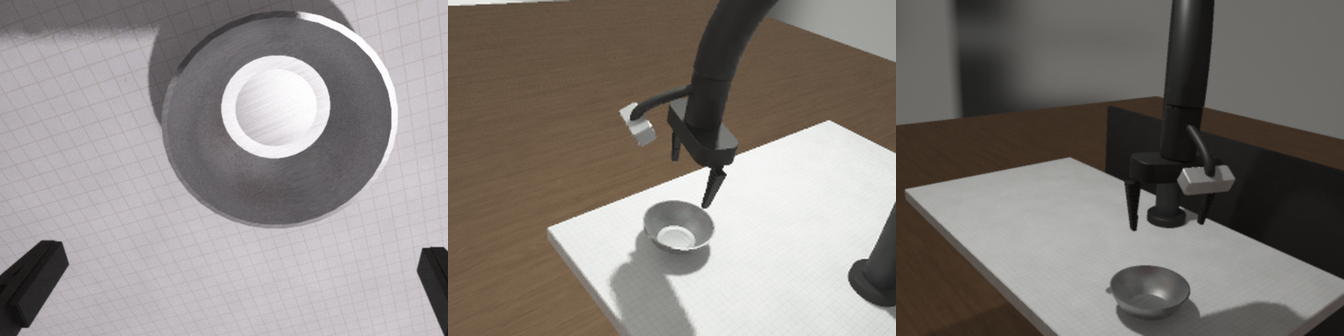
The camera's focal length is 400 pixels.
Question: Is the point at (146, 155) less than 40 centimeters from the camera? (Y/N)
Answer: Y

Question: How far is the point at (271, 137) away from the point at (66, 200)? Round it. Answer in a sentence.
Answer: The estimated distance from the point at (66, 200) to the point at (271, 137) is 15 centimeters.

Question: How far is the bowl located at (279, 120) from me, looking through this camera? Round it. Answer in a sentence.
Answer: From where the picture was taken, the bowl located at (279, 120) is about 25 centimeters away.

